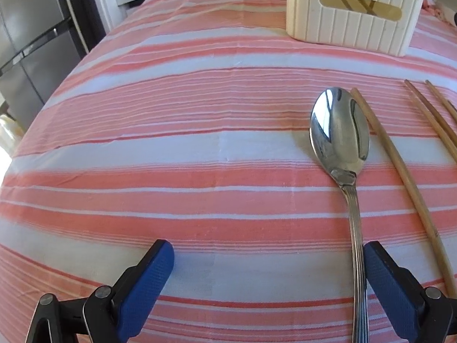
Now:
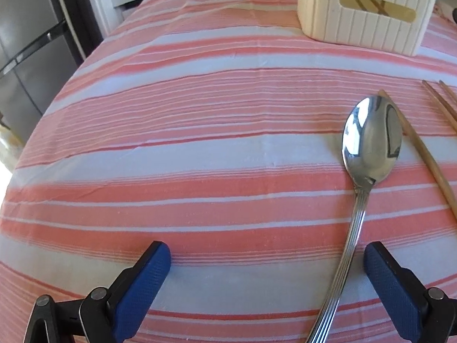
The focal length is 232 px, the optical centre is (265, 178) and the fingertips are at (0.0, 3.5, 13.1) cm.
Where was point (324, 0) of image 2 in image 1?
out of view
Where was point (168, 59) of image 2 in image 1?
[152, 59]
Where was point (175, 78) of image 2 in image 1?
[155, 78]
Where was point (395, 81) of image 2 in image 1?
[373, 80]
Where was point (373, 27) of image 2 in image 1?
[356, 26]
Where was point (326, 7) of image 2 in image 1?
[306, 6]
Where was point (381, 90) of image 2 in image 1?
[354, 88]
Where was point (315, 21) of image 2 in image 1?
[296, 21]
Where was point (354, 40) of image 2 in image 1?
[336, 39]
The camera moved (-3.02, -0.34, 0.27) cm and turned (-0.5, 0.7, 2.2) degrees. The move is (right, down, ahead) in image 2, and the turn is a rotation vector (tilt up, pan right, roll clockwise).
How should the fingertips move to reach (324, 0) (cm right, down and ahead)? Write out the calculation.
Same point in image 1: out of view, so can't triangulate
Depth: about 18.4 cm
Right of the camera: about 6.1 cm
Down from the camera: about -18.6 cm
Offset = (right, down, depth) - fingertips = (6.1, -18.6, 18.4) - (0.0, 3.5, 13.1) = (6.1, -22.1, 5.3) cm
Between the fingers? no
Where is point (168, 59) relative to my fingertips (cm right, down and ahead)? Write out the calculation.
Same point in image 1: (152, 59)
Lens distortion: too large to triangulate
Depth: about 20.9 cm
Right of the camera: about -10.4 cm
Down from the camera: about -12.8 cm
Offset = (right, down, depth) - fingertips = (-10.4, -12.8, 20.9) - (0.0, 3.5, 13.1) = (-10.4, -16.3, 7.8) cm
Between the fingers? no
